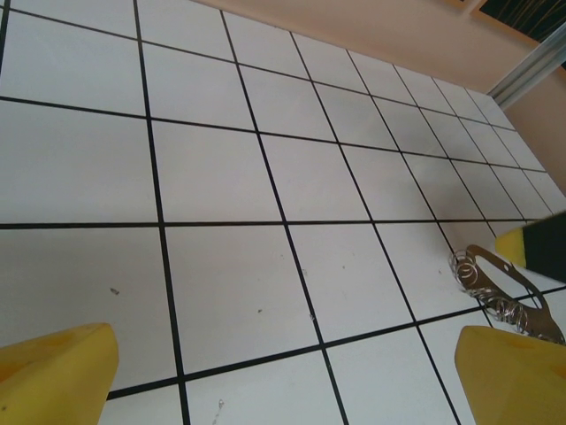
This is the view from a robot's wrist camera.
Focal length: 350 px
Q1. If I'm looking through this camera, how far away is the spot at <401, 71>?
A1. Looks like 57.8 cm.

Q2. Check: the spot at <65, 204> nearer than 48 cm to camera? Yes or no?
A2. Yes.

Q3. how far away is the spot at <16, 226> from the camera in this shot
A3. Roughly 20.0 cm from the viewpoint.

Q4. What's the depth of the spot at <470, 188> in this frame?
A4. The camera is 47.1 cm from the spot at <470, 188>.

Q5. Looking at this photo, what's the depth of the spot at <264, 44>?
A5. About 42.7 cm from the camera.

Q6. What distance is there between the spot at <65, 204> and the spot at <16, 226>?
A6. That's roughly 2.8 cm.

